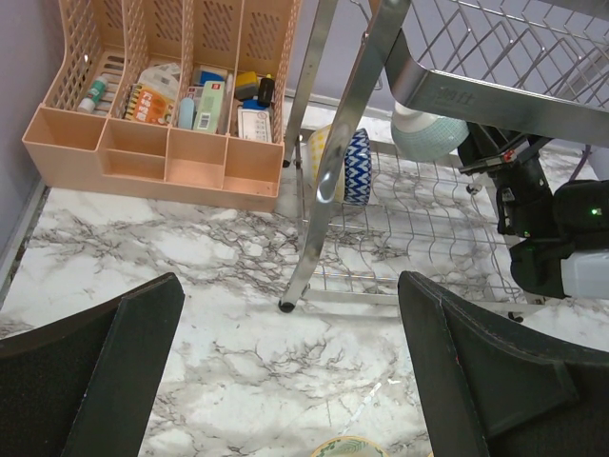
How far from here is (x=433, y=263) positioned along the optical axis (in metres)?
0.627

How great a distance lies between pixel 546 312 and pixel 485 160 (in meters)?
0.352

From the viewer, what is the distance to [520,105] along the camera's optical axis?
0.847 ft

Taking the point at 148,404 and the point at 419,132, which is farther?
the point at 419,132

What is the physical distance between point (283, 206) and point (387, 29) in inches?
15.25

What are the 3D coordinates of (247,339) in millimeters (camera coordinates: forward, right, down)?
(483, -78, 137)

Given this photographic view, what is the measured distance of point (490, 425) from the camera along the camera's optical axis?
0.247 ft

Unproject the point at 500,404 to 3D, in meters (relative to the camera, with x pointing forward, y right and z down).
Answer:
(0.071, 0.037, 0.033)

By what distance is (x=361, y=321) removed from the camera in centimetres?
53.7

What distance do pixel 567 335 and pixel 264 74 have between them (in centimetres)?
71.5

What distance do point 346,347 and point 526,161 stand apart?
326mm

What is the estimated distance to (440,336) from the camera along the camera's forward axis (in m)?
0.103

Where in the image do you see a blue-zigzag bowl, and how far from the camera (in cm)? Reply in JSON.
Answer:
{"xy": [355, 168], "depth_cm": 51.6}

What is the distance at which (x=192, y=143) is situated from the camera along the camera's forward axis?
1.772 ft

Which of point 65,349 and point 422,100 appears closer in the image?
point 65,349

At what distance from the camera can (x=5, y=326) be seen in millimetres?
422

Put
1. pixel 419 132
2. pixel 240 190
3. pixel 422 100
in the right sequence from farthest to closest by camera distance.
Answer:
pixel 240 190 → pixel 419 132 → pixel 422 100

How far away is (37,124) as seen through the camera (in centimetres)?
47.5
